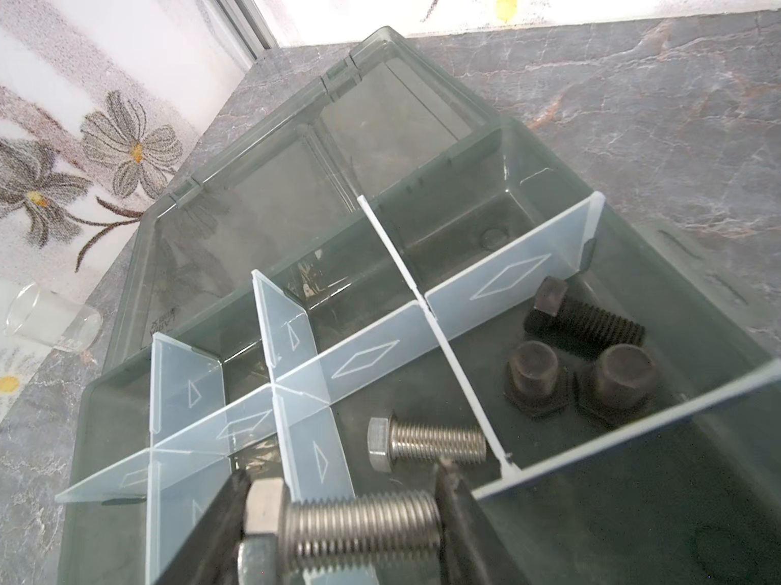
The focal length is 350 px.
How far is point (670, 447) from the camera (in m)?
0.127
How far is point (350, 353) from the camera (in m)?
0.151
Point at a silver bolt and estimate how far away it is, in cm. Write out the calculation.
Pixel: (368, 529)
Edge pixels: (240, 543), (437, 509)
Span in pixels = √((437 - 240)² + (543 - 509)²) = 200 px
Physical span ≈ 4.2 cm
Depth = focal length · physical span / span in pixels = 350 · 4.2 / 200 = 7.3 cm
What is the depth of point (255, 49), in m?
0.447
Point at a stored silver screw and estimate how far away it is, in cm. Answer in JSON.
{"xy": [396, 440], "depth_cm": 15.2}
